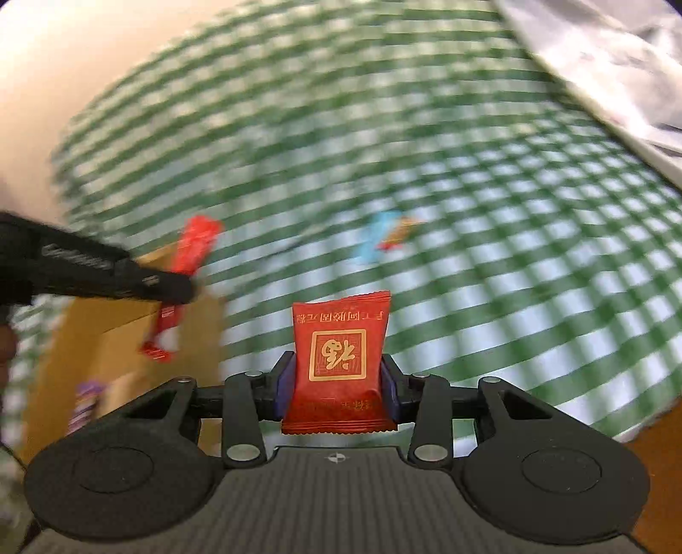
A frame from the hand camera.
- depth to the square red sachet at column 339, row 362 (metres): 0.136
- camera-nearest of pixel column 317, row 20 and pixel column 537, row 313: pixel column 537, row 313
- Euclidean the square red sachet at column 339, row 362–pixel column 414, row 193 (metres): 0.416
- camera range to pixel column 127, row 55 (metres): 0.500
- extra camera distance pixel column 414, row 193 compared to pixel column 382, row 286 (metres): 0.105
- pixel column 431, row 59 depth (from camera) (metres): 0.495
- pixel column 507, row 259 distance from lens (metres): 0.343
